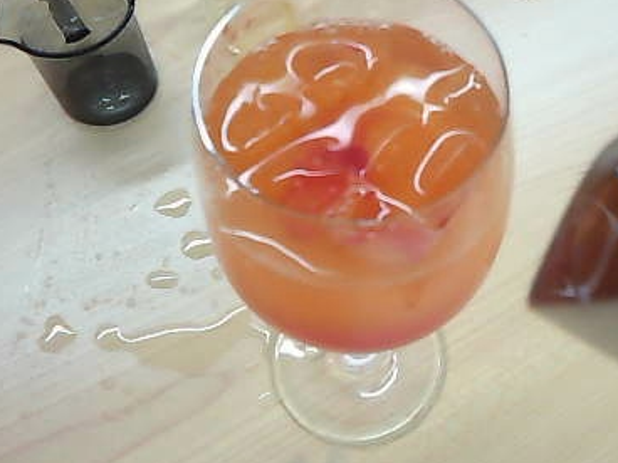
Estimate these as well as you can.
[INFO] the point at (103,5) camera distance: 14.6 inches.
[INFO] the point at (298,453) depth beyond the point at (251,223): 6.0 inches.
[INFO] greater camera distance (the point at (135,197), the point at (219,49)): The point at (135,197).
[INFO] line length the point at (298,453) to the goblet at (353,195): 7.1 inches.
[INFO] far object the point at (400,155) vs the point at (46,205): The point at (46,205).
